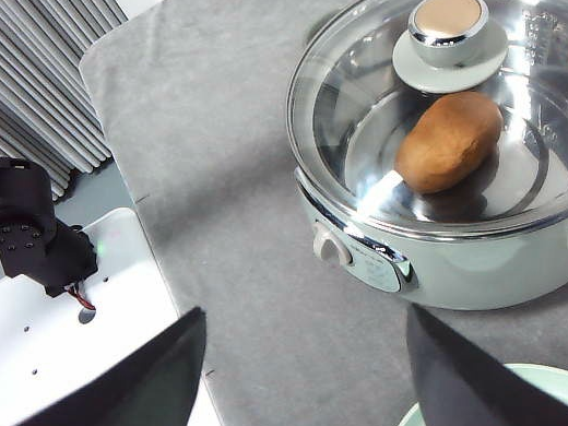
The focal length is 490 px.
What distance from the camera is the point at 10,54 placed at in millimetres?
1336

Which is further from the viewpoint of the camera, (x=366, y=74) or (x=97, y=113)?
(x=97, y=113)

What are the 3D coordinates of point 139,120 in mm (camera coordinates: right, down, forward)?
(-181, -116, 626)

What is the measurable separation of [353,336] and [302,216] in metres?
0.13

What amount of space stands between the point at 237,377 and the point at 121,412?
0.36 metres

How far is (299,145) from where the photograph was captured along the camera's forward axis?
0.35 m

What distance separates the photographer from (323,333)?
417 mm

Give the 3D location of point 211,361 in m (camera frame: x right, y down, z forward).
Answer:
(-0.063, 0.129, 0.437)

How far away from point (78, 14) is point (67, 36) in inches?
2.68

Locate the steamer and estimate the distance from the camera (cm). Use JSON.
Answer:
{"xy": [470, 270], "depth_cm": 30.4}

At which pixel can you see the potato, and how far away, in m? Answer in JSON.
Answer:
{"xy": [448, 139], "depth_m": 0.354}

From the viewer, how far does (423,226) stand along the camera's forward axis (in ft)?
0.96

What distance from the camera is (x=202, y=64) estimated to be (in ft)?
2.10

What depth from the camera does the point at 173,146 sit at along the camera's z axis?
0.58m

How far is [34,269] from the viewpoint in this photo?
47.6 centimetres

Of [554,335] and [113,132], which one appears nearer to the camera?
[554,335]

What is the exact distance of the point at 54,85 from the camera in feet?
4.78

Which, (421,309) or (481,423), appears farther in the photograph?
(421,309)

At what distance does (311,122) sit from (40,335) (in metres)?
0.35
